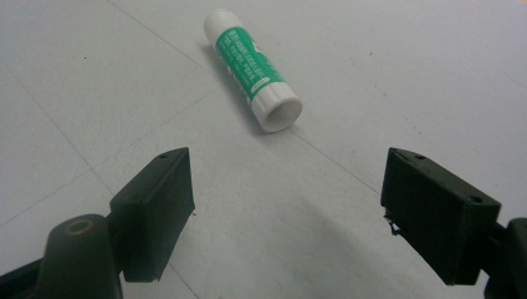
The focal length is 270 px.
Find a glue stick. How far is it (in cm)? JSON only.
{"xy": [275, 102], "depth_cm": 14.1}
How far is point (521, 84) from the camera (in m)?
0.204
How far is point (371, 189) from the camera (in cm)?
14.4
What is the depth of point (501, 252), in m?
0.062
